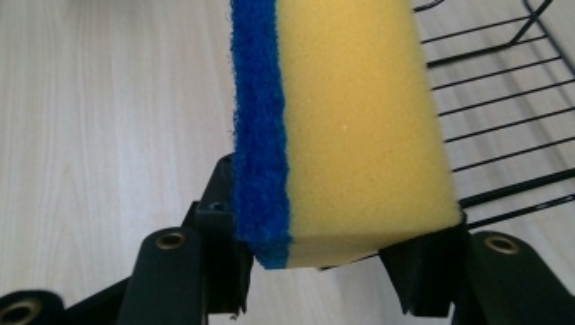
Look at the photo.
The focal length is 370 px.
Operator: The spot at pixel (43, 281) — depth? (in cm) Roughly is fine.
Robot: 23 centimetres
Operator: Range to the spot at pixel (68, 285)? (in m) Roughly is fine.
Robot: 0.23 metres
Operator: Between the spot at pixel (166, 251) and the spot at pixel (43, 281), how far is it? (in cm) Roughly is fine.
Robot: 22 centimetres
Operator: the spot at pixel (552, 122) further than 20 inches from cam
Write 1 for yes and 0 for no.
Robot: 0
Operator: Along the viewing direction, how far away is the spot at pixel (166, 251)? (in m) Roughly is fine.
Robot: 0.07 metres
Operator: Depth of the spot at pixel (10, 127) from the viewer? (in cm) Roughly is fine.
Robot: 27 centimetres
